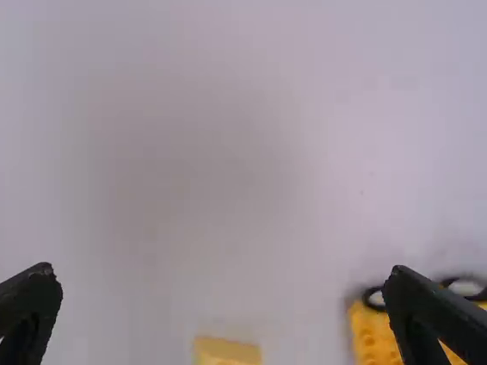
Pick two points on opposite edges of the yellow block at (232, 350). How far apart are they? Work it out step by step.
Physical span ≈ 4.7 cm
Edges: (194, 350), (259, 350)
Span in pixels = 259 − 194 = 65 px
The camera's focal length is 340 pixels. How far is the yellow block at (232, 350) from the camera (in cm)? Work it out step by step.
Depth = focal length × physical span / span in pixels = 340 × 4.7 / 65 = 24.6 cm
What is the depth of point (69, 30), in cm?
22.9
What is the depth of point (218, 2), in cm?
21.5
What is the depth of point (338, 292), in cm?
22.6
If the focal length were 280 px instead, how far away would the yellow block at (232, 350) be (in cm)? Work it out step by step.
Depth = focal length × physical span / span in pixels = 280 × 4.7 / 65 = 20.2 cm
